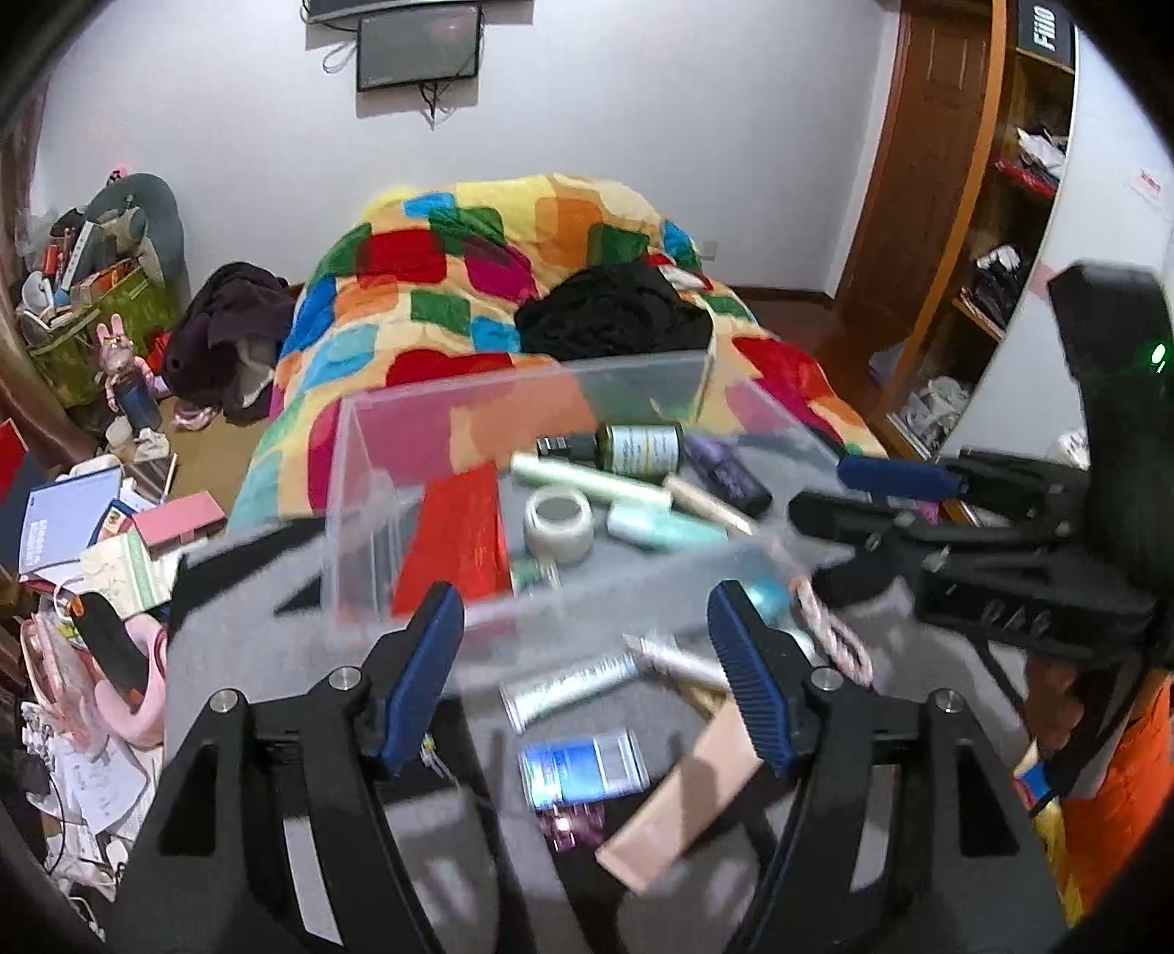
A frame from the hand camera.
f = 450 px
Query: hey, quick one: if someone slid the green bottle near (646, 452) over to the beige tube near (719, 766), would it be getting closer to the camera or farther from it?
Result: closer
Query: To reach the green bottle near (646, 452) in this image, which way should the beige tube near (719, 766) go vertically?
Result: up
Query: Given a 0.015 meters finger opening, is the green bottle near (646, 452) too wide? Answer yes or no.
Result: yes
